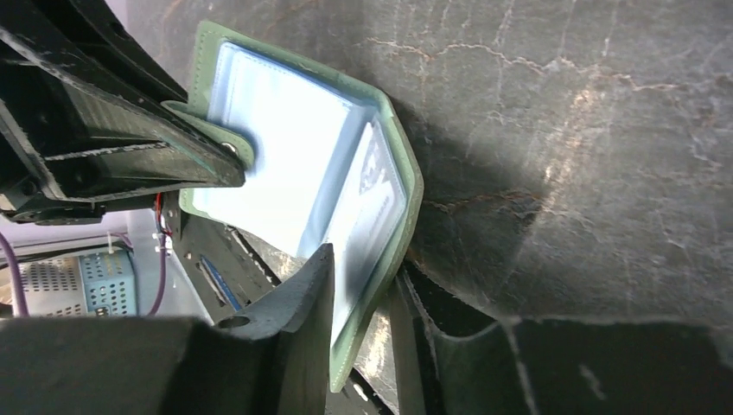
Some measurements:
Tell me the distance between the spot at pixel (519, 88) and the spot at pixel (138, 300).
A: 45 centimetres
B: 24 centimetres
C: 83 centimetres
C
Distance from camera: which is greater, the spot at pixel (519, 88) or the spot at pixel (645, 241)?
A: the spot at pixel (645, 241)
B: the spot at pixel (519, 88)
B
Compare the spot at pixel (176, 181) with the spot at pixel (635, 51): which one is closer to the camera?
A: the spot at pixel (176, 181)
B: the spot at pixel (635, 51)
B
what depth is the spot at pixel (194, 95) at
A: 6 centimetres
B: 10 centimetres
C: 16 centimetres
C
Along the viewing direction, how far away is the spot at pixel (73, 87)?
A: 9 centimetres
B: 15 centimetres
B
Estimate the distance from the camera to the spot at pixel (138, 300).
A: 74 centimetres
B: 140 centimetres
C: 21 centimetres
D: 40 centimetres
A
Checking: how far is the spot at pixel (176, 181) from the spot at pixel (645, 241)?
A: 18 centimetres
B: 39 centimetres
A
